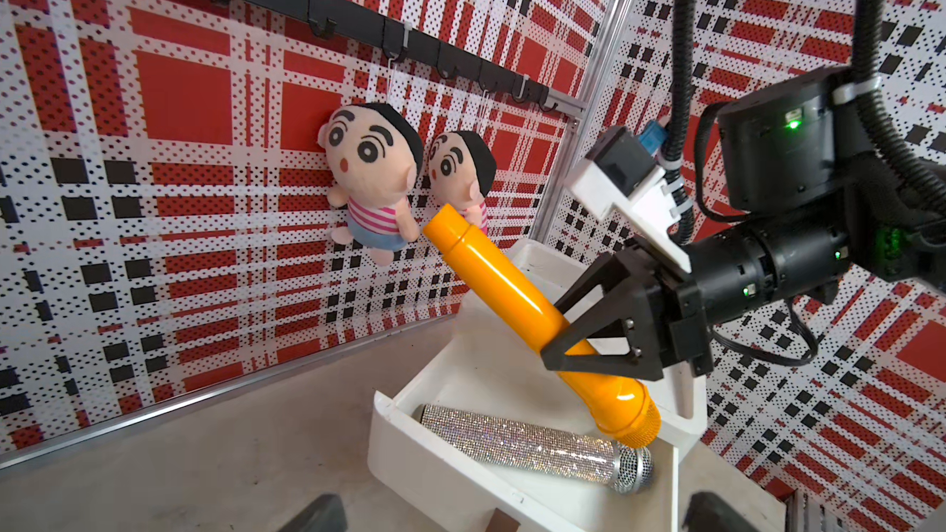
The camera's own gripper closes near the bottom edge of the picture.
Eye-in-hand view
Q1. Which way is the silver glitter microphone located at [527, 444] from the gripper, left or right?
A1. right

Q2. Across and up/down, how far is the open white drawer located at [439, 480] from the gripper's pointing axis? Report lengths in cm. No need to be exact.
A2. 6 cm to the left, 15 cm down

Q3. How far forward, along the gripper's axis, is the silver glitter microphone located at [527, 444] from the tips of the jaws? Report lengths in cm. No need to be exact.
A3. 18 cm

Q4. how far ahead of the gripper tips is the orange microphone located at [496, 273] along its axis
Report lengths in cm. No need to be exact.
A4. 16 cm

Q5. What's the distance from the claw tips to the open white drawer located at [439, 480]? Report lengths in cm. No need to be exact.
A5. 21 cm

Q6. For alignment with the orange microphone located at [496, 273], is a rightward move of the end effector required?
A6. nope

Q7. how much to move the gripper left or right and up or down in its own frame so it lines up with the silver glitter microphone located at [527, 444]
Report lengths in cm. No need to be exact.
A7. 1 cm to the right, 17 cm down

